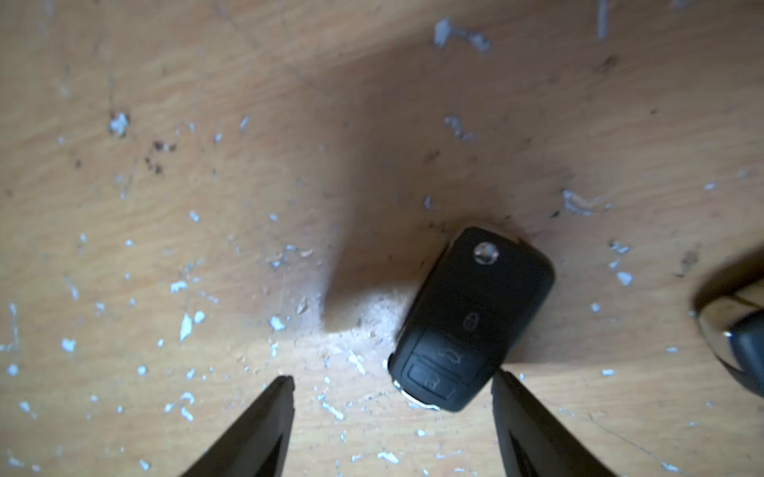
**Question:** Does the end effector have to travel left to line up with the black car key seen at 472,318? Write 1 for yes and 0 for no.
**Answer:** 0

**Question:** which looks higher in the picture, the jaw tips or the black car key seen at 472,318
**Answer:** the black car key seen at 472,318

